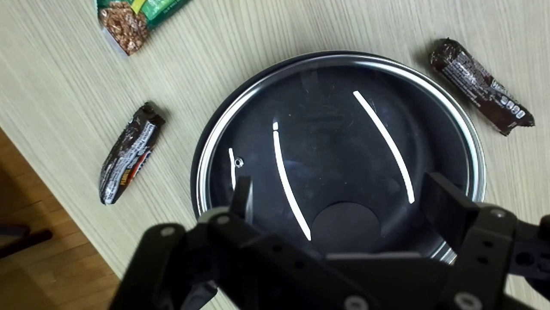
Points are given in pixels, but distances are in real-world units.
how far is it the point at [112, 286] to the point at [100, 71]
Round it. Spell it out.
Fifty-five inches.
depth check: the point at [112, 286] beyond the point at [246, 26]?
Yes.
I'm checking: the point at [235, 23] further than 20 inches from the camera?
No.
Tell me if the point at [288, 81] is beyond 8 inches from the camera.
Yes.
